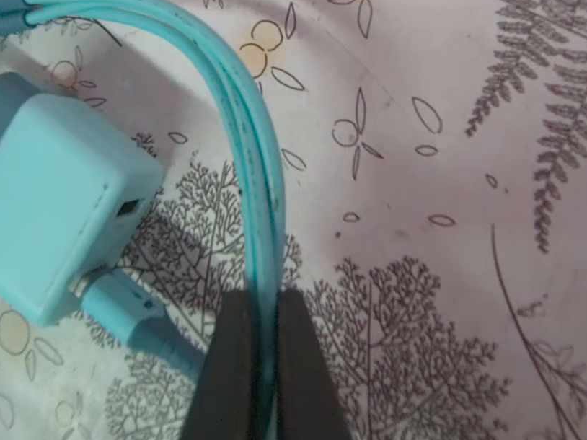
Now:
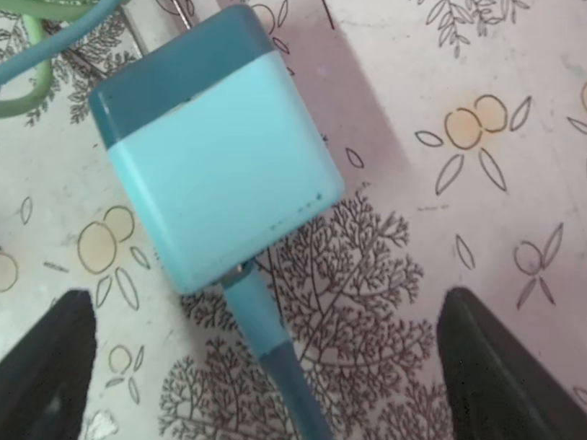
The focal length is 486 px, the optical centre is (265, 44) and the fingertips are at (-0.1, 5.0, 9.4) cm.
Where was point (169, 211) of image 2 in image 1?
[1, 268]
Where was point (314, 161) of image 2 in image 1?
[93, 162]
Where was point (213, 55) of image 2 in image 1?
out of view
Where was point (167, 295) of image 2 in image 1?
[80, 338]
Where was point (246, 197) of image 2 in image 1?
[52, 221]
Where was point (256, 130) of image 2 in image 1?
[39, 164]
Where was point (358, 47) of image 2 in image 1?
[144, 48]
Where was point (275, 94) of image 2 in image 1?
[44, 127]
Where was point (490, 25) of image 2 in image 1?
out of view
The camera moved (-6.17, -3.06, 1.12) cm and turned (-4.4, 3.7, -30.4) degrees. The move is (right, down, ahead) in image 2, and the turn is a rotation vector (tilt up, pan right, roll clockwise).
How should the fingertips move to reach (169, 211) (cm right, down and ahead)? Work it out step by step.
Same point in image 1: (1, 268)
Lens distortion: small
Corrected for the turn = (1, 268) rotated by (4.4, -3.7, 30.4) degrees = (-105, 61)
Disparity in x = -105 - 169 = -274 px
Pixels from centre = -105 - 265 = -370 px
Depth = (focal length * move right - pixels from centre * move ahead) / disparity = (486 * (-6.17) - (-370) * 1.12) / (-274) = (-2998.62 - (-414.4)) / (-274) = -2584.22 / (-274) = 9.4 cm
Right of the camera ~ -1.9 cm
Down from the camera ~ 3.0 cm
From the fingertips = (right, down, depth) - fingertips = (-1.9, 3.0, 9.4) - (-0.1, 5.0, 9.4) = (-1.8, -2.0, 0.0) cm
If I closed now, would that point be between the fingertips? maybe
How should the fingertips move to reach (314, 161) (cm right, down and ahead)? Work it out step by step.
Same point in image 1: (93, 162)
Lens distortion: small
Corrected for the turn = (93, 162) rotated by (4.4, -3.7, 30.4) degrees = (32, 15)
Disparity in x = 32 - 314 = -282 px
Pixels from centre = 32 - 265 = -233 px
Depth = (focal length * move right - pixels from centre * move ahead) / disparity = (486 * (-6.17) - (-233) * 1.12) / (-282) = (-2998.62 - (-260.96)) / (-282) = -2737.66 / (-282) = 9.7 cm
Right of the camera = (x - centre x) * depth / focal length = (314 - 265) * 9.7 / 486 = 1.0 cm
Down from the camera = (y - centre y) * depth / focal length = (161 - 44) * 9.7 / 486 = 2.3 cm
From the fingertips = (right, down, depth) - fingertips = (1.0, 2.3, 9.7) - (-0.1, 5.0, 9.4) = (1.1, -2.7, 0.3) cm
If I closed now, would that point be between the fingertips? no
